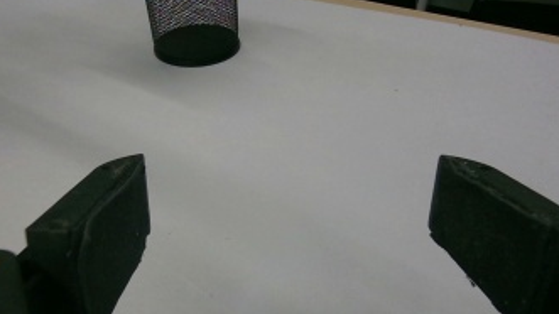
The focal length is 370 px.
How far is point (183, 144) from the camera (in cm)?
24.6
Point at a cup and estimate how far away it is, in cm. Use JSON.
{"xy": [191, 9], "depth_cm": 29.6}
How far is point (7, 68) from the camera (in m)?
0.33
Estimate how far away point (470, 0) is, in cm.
148.4
